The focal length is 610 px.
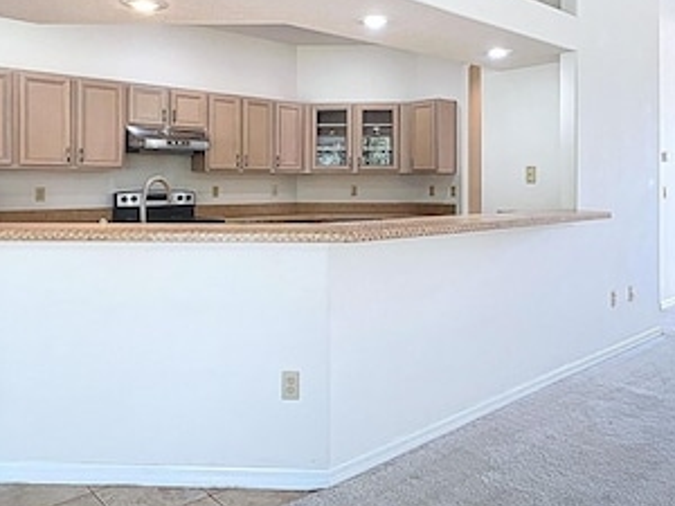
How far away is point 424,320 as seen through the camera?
9.81 feet

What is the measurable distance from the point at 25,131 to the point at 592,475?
165 inches

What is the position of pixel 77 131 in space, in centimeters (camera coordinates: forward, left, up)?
(467, 200, 96)

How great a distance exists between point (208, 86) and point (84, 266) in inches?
136

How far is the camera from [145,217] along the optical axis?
516cm

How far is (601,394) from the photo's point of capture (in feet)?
12.0

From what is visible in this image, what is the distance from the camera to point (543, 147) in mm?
4455

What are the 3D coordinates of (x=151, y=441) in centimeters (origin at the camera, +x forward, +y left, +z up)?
(267, 77, -76)

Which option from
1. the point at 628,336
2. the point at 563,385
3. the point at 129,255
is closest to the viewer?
the point at 129,255

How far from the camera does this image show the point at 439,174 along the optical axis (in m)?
5.85

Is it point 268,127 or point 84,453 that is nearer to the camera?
point 84,453

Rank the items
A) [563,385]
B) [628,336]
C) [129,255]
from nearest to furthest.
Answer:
[129,255] → [563,385] → [628,336]

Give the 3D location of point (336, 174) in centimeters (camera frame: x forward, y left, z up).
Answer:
(632, 0, 86)

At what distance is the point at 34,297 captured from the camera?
8.54ft

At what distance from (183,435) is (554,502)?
151 cm

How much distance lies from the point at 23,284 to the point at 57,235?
31cm

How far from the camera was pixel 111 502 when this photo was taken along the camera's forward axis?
2.52 meters

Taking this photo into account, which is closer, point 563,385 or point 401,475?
point 401,475

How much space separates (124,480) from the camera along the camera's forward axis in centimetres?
266

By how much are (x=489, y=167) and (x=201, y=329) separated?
9.88 feet

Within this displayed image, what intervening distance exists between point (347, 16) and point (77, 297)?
1.81 metres

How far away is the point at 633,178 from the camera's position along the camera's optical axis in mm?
4509

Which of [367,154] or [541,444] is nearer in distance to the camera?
[541,444]
